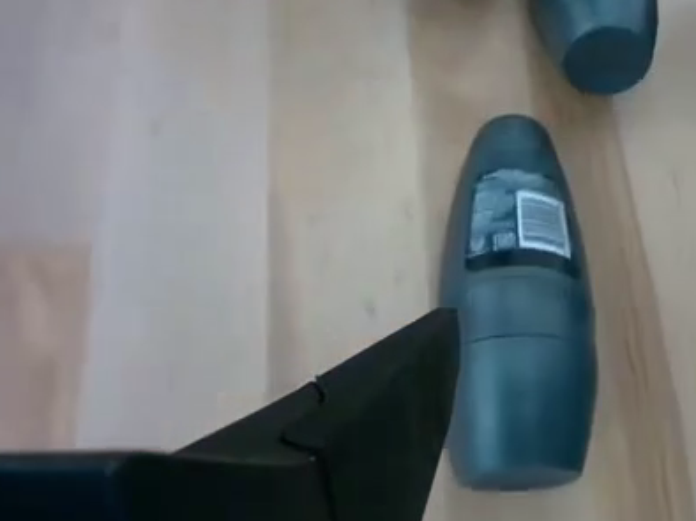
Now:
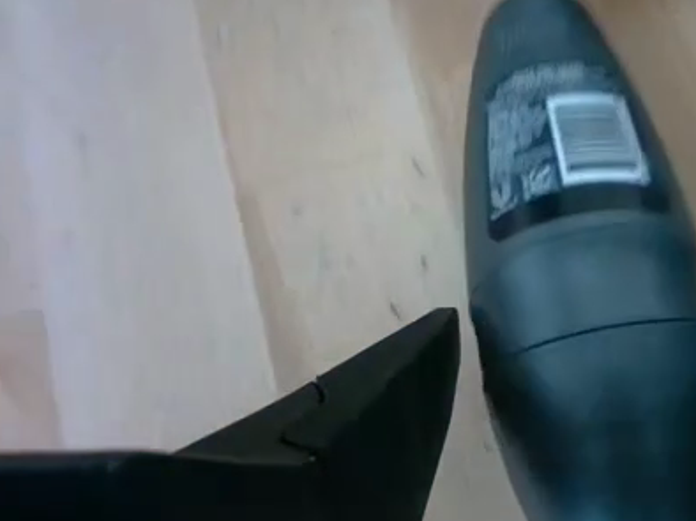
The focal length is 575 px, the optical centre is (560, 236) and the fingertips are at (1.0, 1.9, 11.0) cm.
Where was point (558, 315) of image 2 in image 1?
[498, 324]
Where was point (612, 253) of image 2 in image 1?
[539, 293]
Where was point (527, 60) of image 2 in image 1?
[507, 163]
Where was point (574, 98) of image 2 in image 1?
[534, 195]
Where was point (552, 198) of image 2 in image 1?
[510, 253]
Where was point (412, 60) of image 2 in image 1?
[420, 136]
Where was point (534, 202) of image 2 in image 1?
[499, 252]
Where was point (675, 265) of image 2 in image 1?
[577, 309]
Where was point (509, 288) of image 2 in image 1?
[471, 302]
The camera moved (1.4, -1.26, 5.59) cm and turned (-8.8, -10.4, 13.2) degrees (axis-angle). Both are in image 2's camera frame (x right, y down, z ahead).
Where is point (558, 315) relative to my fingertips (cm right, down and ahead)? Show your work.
In image 1: (498, 324)
Lens distortion: small
With the camera's turn undone = (498, 324) rotated by (8.8, 10.4, -13.2) degrees = (613, 235)
Parallax in y = 235 - 315 = -80 px
Pixels from centre = 235 - 236 = -1 px
Depth = (focal length * move down - pixels from centre * move ahead) / parallax = (575 * (-1.26) - (-1) * 5.59) / (-80) = (-724.5 - (-5.59)) / (-80) = -718.91 / (-80) = 9.0 cm
Right of the camera = (x - centre x) * depth / focal length = (558 - 560) * 9.0 / 575 = 0.0 cm
Down from the camera = (y - centre y) * depth / focal length = (315 - 236) * 9.0 / 575 = 1.2 cm
Offset = (right, down, depth) - fingertips = (0.0, 1.2, 9.0) - (1.0, 1.9, 11.0) = (-1.0, -0.7, -2.0) cm
Is that point where the fingertips would close? maybe
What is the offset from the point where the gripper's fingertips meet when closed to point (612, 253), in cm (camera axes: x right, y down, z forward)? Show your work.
In image 1: (539, 293)
Lens distortion: small
With the camera's turn undone = (539, 293) rotated by (8.8, 10.4, -13.2) degrees = (647, 196)
Parallax in y = 196 - 253 = -57 px
Pixels from centre = 196 - 236 = -40 px
Depth = (focal length * move down - pixels from centre * move ahead) / parallax = (575 * (-1.26) - (-40) * 5.59) / (-57) = (-724.5 - (-223.6)) / (-57) = -500.9 / (-57) = 8.8 cm
Right of the camera = (x - centre x) * depth / focal length = (612 - 560) * 8.8 / 575 = 0.8 cm
Down from the camera = (y - centre y) * depth / focal length = (253 - 236) * 8.8 / 575 = 0.3 cm
Offset = (right, down, depth) - fingertips = (0.8, 0.3, 8.8) - (1.0, 1.9, 11.0) = (-0.2, -1.6, -2.2) cm
Is that point where the fingertips would close? no
